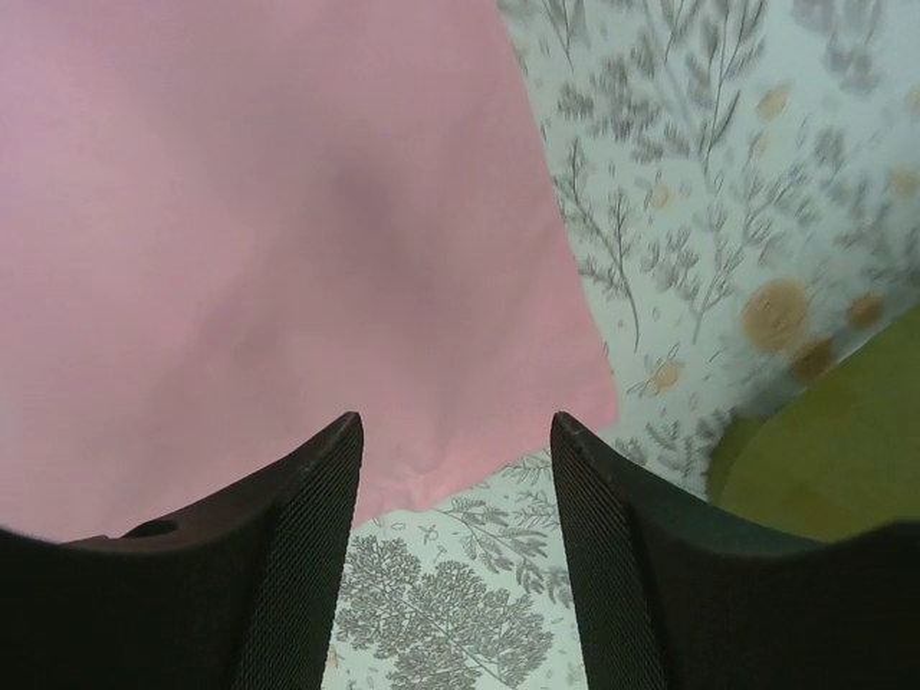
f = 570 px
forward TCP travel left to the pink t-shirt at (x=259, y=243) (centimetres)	11.5
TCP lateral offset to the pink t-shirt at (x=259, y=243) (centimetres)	8.8 left
